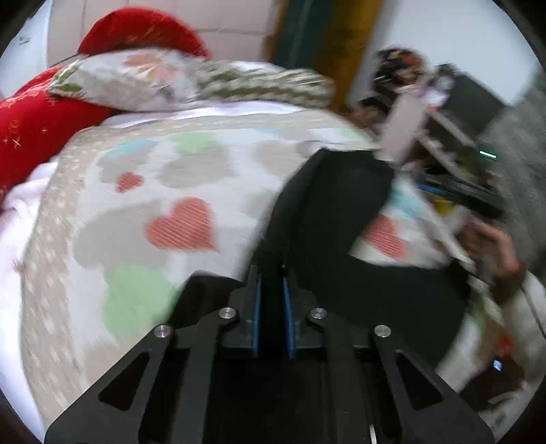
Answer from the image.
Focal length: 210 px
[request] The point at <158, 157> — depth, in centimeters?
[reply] 31.8 cm
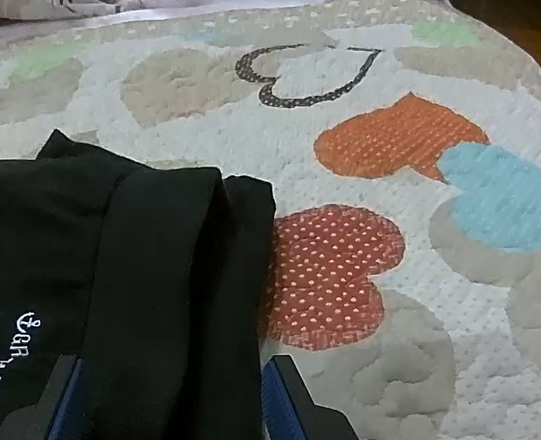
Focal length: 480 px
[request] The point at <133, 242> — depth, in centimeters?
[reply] 16.4 cm
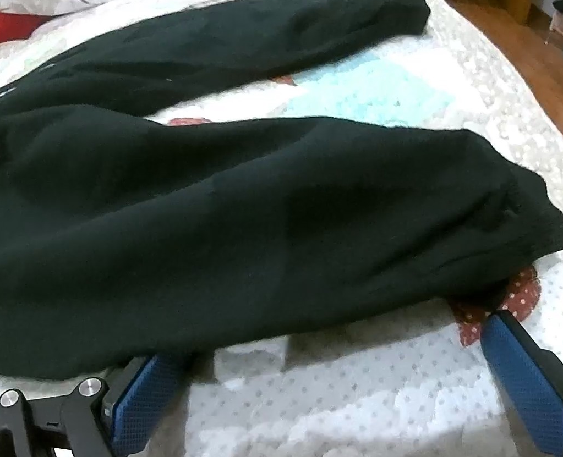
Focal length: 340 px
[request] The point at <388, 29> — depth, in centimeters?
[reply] 19.7 cm
